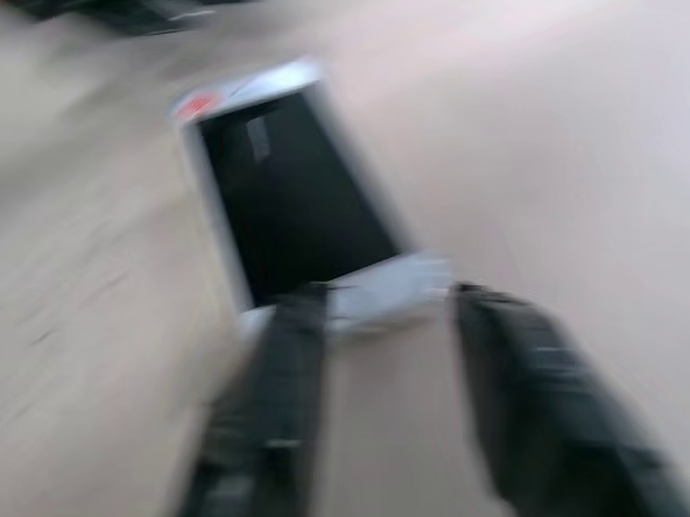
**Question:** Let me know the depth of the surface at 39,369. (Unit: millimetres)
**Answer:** 124

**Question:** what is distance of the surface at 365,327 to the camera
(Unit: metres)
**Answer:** 0.117

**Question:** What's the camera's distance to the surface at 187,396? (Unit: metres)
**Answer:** 0.116

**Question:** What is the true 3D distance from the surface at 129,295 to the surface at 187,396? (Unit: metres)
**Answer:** 0.039

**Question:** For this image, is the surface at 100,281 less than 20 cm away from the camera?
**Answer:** yes

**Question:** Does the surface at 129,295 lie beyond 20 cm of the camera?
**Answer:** no

